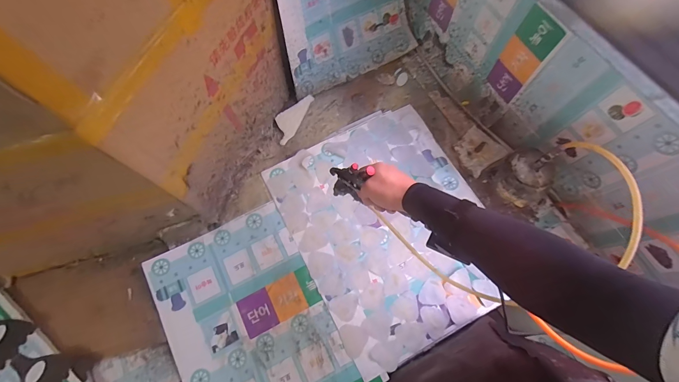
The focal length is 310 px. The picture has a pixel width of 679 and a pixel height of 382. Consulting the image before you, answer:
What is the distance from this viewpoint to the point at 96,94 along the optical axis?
38.6 centimetres

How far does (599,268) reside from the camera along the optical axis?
0.312 metres

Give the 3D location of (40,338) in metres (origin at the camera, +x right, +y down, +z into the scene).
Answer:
(-0.647, 0.319, 0.676)

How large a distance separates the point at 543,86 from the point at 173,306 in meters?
0.890

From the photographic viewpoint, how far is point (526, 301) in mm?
362

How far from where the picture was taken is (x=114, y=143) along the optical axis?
42.9 centimetres

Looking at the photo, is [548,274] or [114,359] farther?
[114,359]

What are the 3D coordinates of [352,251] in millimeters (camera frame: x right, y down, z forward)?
(30, 137, 700)

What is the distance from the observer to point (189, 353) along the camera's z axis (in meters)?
0.659

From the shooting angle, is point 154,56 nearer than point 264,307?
Yes

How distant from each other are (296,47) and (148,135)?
0.399 meters

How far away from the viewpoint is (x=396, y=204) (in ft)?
1.517

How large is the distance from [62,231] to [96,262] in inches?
4.82

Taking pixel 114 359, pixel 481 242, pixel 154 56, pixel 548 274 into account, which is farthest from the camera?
pixel 114 359

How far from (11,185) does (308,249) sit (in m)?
0.499

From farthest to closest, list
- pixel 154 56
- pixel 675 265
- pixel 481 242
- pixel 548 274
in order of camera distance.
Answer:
pixel 675 265 > pixel 154 56 > pixel 481 242 > pixel 548 274

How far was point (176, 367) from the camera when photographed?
2.153ft

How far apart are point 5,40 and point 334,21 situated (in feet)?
2.009

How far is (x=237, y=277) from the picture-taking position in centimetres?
70.1

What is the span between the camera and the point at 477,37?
0.699 m

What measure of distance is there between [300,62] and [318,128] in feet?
0.538

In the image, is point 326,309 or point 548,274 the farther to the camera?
point 326,309

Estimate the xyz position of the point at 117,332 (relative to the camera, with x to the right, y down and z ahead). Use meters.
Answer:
(-0.477, 0.304, 0.672)
